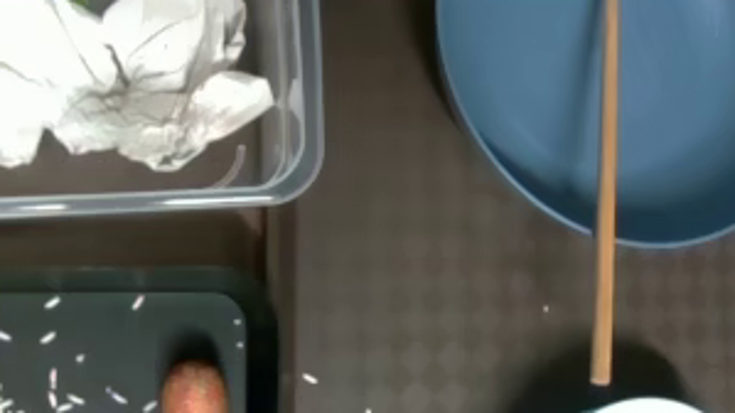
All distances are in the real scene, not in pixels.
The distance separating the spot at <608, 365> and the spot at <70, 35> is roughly 27.2 centimetres.
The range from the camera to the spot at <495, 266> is 38.8 centimetres.
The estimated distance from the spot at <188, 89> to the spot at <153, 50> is 2.1 centimetres.
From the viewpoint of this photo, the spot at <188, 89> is 32.5 centimetres away.
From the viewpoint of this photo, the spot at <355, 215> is 37.6 centimetres away.
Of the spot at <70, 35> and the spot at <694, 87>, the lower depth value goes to the spot at <70, 35>.
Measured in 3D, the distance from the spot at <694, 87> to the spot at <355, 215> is 19.7 centimetres.
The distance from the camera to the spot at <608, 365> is 35.9 centimetres.
